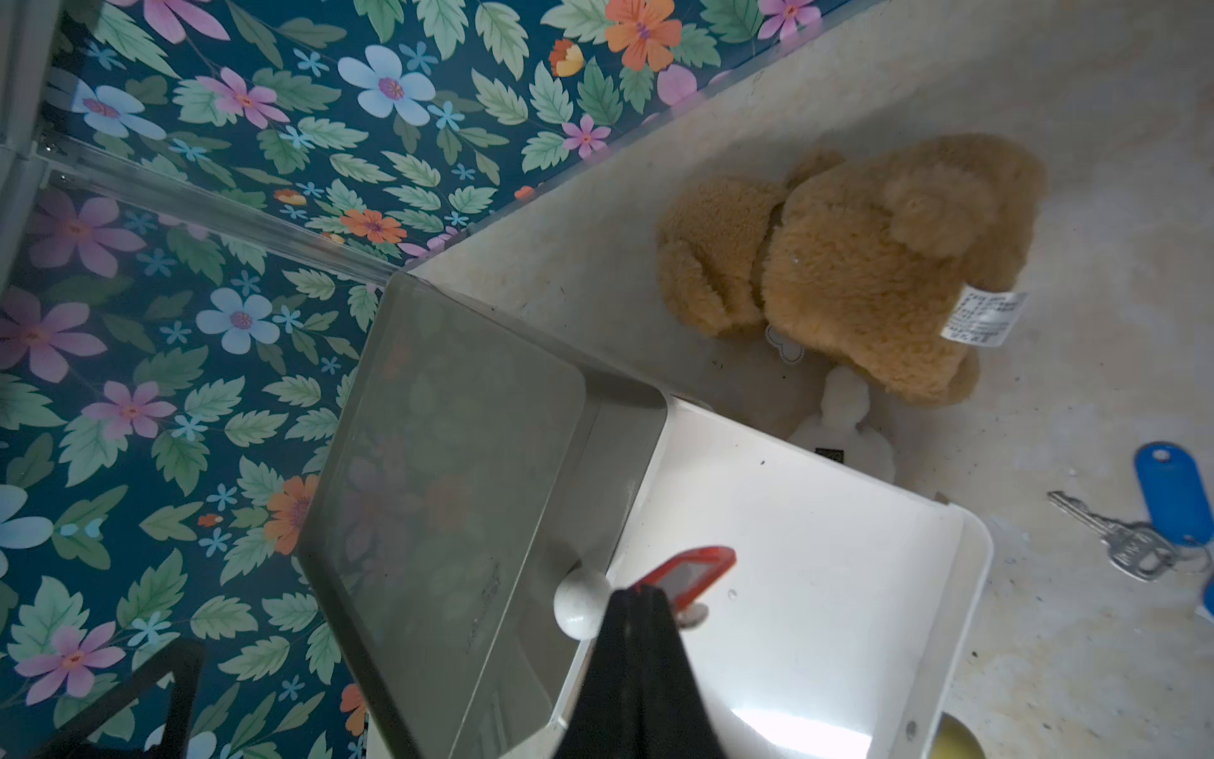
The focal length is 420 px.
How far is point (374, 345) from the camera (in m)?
0.274
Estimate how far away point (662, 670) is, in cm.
6.9
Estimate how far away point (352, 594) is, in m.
0.243
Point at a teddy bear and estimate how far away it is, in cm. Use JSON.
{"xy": [845, 257], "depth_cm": 21.2}
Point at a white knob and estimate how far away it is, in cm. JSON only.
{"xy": [583, 591], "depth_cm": 19.4}
